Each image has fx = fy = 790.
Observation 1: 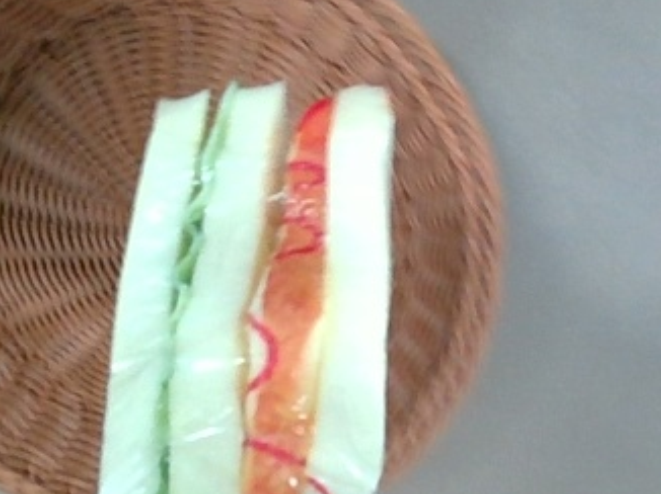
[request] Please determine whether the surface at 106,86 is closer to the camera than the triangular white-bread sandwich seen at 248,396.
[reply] no
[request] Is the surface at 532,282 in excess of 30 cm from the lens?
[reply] yes
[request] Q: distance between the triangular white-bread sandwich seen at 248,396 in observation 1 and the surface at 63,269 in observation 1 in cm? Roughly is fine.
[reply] Estimated: 29 cm.
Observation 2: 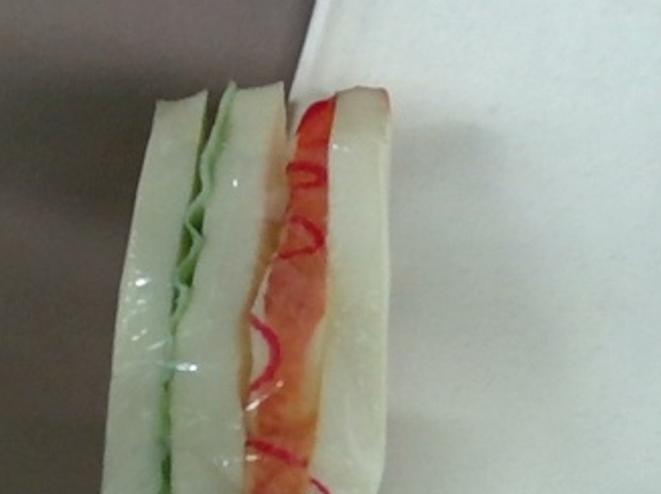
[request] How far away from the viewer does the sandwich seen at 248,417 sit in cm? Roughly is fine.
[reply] I'd estimate 12 cm.
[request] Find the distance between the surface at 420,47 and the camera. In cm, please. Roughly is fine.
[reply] 19 cm.
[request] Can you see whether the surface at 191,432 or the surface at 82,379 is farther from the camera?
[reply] The surface at 82,379 is the farther one.
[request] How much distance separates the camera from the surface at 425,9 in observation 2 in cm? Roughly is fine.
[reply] I'd say 19 cm.
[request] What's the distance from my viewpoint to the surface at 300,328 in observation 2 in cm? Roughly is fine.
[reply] That's 13 cm.
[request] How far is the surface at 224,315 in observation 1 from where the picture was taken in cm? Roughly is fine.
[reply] Close to 14 cm.
